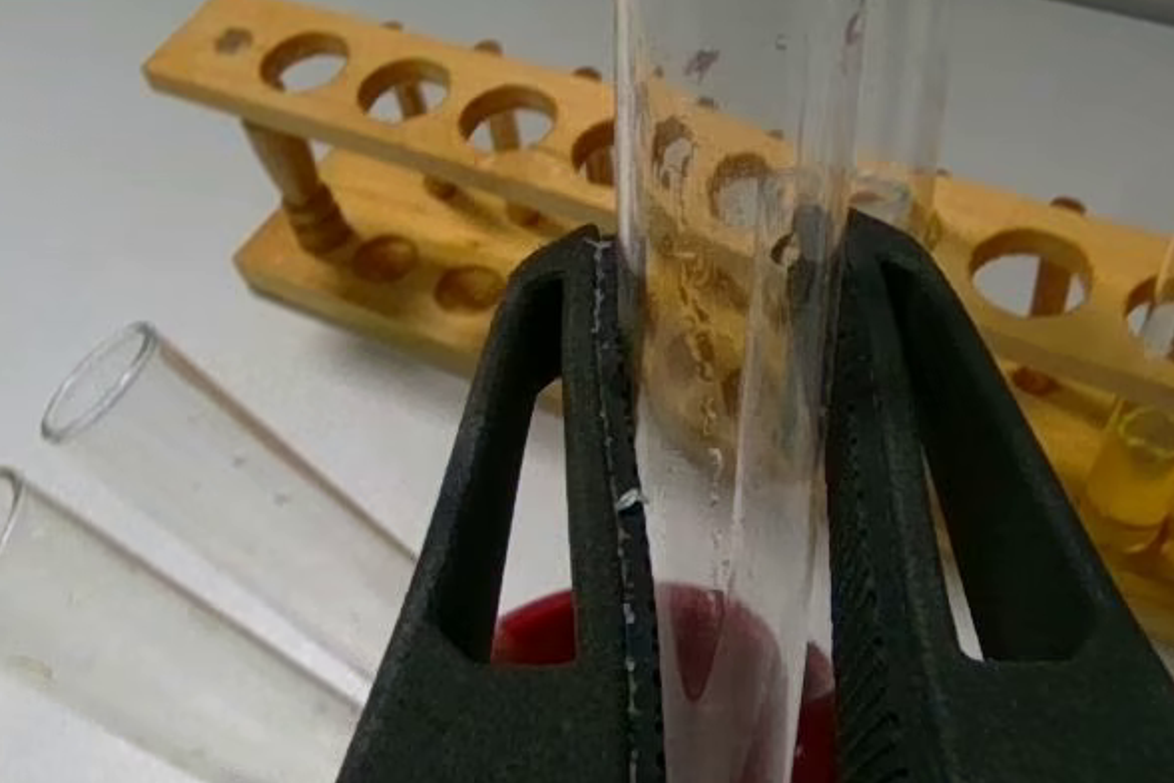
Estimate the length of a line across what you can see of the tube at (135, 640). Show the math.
Real size ≈ 1.8 cm
Endpoints: (91, 722), (169, 578)
Apparent size = √((169 − 91)² + (722 − 578)²) = 164 px
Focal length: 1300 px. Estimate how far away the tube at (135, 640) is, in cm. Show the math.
Depth = focal length × real size / apparent size = 1300 × 1.8 / 164 = 14.3 cm
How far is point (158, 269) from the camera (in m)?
0.40
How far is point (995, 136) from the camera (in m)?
0.40
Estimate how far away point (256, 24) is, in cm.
32.6
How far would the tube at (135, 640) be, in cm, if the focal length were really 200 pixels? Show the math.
Depth = focal length × real size / apparent size = 200 × 1.8 / 164 = 2.2 cm
